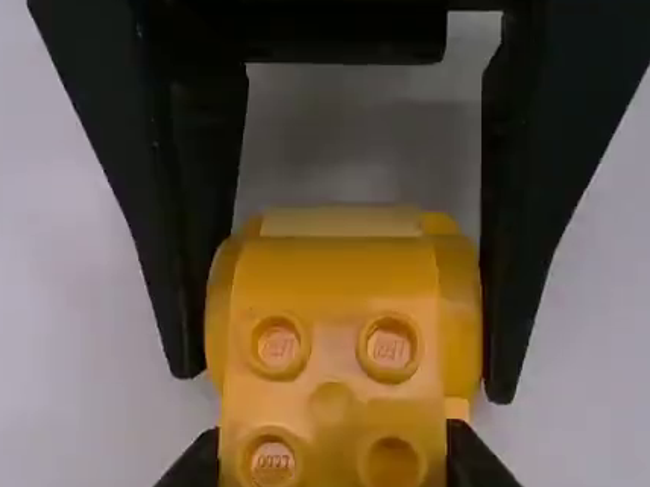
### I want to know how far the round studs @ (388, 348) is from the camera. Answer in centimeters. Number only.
9.0

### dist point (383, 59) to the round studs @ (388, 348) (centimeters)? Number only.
7.4

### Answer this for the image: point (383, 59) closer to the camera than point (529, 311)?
No

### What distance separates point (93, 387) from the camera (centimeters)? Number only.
14.5

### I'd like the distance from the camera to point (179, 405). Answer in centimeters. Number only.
14.2

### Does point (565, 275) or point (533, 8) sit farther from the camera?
point (565, 275)

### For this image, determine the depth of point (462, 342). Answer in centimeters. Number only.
10.0

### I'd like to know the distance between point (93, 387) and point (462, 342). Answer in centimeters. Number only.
9.4

